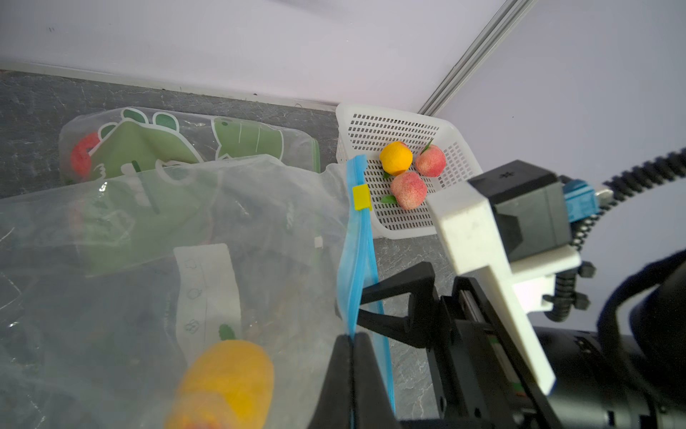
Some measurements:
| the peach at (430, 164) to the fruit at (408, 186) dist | 5 in. |
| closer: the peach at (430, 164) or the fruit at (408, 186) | The fruit. |
